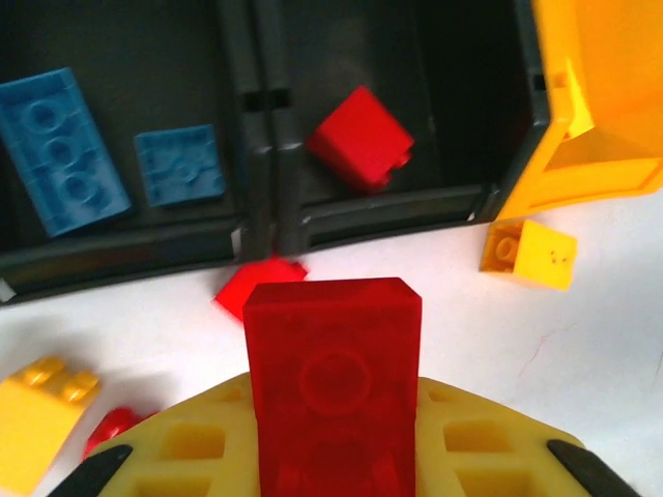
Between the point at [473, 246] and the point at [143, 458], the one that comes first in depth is the point at [143, 458].
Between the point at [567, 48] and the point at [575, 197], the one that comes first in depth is the point at [575, 197].
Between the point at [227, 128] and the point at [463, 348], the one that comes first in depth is the point at [227, 128].
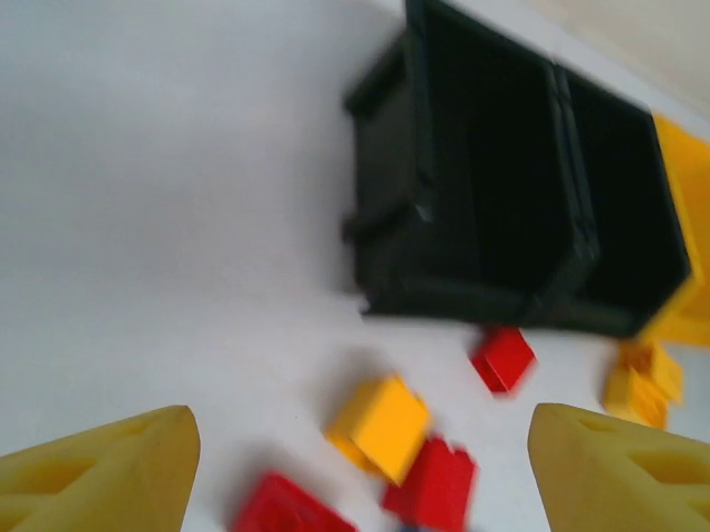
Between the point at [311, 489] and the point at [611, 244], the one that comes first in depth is the point at [311, 489].
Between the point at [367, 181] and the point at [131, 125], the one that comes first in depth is the point at [131, 125].
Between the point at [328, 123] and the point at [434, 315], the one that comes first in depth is the point at [434, 315].
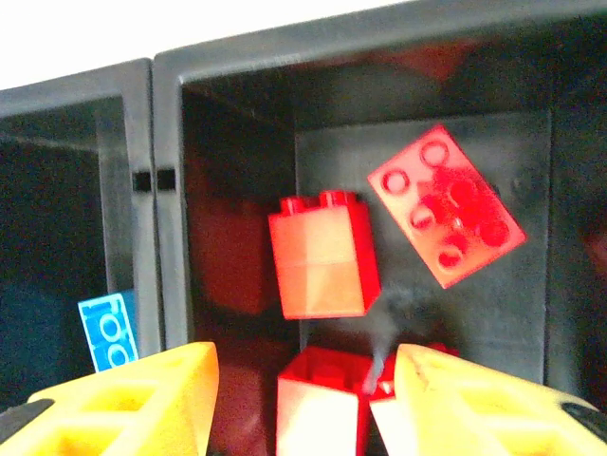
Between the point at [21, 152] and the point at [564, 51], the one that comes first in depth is the point at [564, 51].
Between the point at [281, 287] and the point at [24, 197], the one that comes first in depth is the point at [281, 287].
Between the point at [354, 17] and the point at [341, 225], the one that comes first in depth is the point at [354, 17].
